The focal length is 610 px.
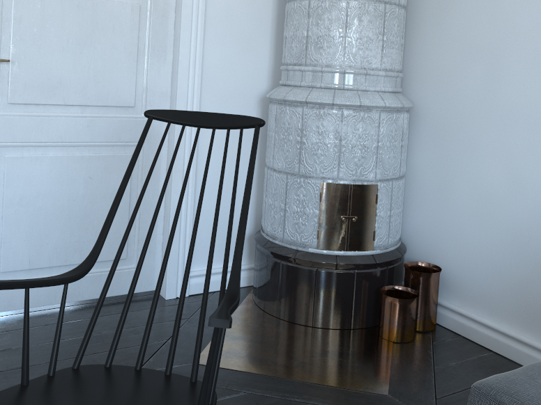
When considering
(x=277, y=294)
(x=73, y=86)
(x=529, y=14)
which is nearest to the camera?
(x=529, y=14)

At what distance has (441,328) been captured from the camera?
2.99m

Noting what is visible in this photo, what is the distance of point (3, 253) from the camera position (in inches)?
109

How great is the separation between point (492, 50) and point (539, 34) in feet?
0.78

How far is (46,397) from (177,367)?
1006 mm

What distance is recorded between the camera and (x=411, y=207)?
124 inches

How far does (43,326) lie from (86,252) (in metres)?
0.37

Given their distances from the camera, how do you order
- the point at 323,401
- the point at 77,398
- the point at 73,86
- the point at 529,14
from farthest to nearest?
the point at 73,86
the point at 529,14
the point at 323,401
the point at 77,398

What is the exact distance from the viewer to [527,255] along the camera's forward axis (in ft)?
8.52

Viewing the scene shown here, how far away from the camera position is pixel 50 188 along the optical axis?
2.81 metres

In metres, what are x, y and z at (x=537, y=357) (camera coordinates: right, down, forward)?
(1.08, 0.62, 2.58)

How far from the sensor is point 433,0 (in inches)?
114

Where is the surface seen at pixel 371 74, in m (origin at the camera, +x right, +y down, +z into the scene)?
(0.46, -0.59, 2.75)

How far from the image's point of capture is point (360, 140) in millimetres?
2759

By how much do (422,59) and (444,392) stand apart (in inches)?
60.3

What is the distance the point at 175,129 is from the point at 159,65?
1.07 ft

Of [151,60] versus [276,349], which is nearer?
[276,349]

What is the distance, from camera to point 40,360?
8.11ft

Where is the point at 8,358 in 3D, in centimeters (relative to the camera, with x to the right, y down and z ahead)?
(-99, 58, 247)

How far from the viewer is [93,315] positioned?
1740 mm

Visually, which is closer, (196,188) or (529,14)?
(529,14)

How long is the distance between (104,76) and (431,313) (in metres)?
1.86

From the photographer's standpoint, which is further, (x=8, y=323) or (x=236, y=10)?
(x=236, y=10)
